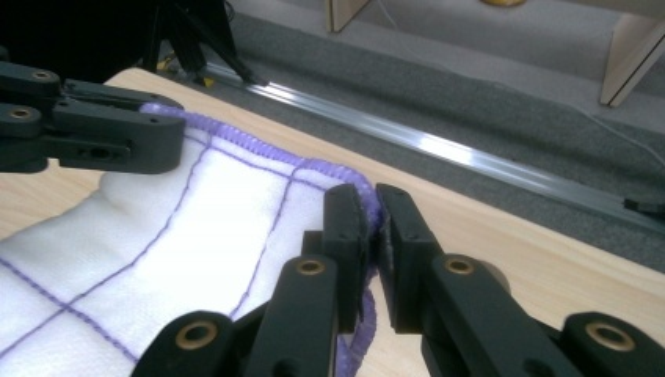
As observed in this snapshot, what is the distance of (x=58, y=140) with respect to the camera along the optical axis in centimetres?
11.3

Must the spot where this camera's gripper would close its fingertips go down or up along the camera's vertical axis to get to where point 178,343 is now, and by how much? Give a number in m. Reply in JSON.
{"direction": "down", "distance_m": 0.017}

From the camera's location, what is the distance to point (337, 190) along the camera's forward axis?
9.7cm

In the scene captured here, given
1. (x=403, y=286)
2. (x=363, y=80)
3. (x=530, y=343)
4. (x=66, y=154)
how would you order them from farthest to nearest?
1. (x=363, y=80)
2. (x=66, y=154)
3. (x=403, y=286)
4. (x=530, y=343)

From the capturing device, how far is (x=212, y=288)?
0.415ft

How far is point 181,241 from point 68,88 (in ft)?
0.255

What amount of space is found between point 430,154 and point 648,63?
2.445 feet

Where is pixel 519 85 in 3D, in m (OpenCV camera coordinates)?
(0.737, -0.403, 1.329)

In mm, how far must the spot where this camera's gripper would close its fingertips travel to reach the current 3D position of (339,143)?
1116

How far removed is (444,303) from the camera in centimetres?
6.1

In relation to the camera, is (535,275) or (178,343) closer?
(178,343)

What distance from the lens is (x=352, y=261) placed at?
7.4 cm

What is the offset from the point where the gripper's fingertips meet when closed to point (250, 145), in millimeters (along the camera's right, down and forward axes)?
(-38, -22, 9)

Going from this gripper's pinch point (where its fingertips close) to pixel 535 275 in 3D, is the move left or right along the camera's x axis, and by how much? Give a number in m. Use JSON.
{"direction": "right", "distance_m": 0.171}

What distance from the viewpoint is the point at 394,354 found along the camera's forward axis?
270 millimetres

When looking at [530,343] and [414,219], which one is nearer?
[530,343]

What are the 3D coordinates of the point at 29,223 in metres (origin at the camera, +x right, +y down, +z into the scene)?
(-0.323, 0.038, 0.361)

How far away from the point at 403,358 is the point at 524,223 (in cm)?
17.5

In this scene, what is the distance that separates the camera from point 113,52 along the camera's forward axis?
3.887 ft

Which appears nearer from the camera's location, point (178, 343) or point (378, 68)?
point (178, 343)

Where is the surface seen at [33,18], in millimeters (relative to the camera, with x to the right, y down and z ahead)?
(-837, -478, 953)

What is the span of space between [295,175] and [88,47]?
134.8 cm

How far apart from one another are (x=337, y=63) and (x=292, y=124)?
1.284 feet

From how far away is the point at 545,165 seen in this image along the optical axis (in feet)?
3.664

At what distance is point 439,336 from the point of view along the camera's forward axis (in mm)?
67

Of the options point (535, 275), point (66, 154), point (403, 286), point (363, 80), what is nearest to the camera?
point (403, 286)

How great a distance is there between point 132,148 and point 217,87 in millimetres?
1466
